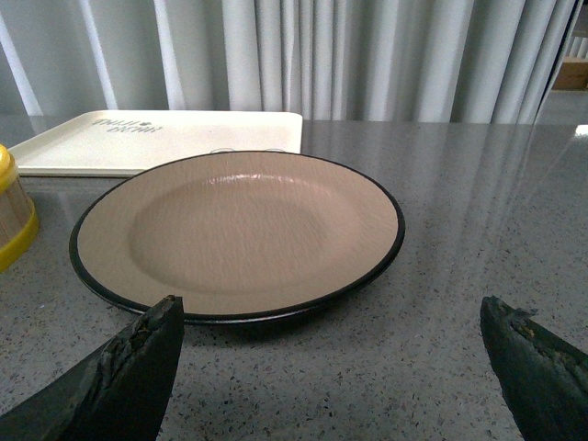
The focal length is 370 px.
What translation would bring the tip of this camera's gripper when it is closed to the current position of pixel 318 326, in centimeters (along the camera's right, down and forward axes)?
(0.7, 4.0, 12.5)

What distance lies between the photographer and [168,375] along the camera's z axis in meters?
0.09

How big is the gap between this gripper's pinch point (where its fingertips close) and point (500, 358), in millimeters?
46

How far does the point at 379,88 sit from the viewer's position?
628 millimetres

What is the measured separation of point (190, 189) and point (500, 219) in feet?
0.95

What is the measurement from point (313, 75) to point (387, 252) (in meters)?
0.48

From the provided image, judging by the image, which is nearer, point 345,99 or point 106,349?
point 106,349

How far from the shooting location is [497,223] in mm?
341

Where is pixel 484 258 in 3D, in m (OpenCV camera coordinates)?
(0.152, 0.027, 0.291)

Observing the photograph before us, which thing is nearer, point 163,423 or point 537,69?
point 163,423

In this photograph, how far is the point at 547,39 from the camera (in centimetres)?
56.0

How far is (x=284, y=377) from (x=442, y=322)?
106 millimetres

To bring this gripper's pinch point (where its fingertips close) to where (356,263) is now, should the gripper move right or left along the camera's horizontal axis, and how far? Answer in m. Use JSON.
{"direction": "right", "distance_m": 0.028}

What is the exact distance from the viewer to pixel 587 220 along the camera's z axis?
34.6 cm

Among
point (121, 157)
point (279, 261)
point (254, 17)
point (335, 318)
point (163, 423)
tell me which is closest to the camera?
point (163, 423)

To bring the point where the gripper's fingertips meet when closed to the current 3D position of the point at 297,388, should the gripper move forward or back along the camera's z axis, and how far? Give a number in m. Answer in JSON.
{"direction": "forward", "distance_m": 0.089}

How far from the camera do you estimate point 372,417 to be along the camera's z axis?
0.18 m

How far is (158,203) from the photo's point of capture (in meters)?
0.29

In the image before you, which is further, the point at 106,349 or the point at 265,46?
the point at 265,46

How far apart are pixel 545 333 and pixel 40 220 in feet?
1.28

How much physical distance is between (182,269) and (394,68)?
20.75 inches

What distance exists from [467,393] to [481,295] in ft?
0.29

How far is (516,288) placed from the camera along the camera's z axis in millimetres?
260

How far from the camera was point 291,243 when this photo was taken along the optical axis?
27.4 cm

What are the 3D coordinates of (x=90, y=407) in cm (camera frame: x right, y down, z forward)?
(-3.5, 3.1, 6.2)

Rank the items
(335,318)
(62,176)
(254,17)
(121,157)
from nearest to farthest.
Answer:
1. (335,318)
2. (62,176)
3. (121,157)
4. (254,17)

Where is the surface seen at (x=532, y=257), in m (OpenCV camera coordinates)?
(0.192, 0.027, 0.293)
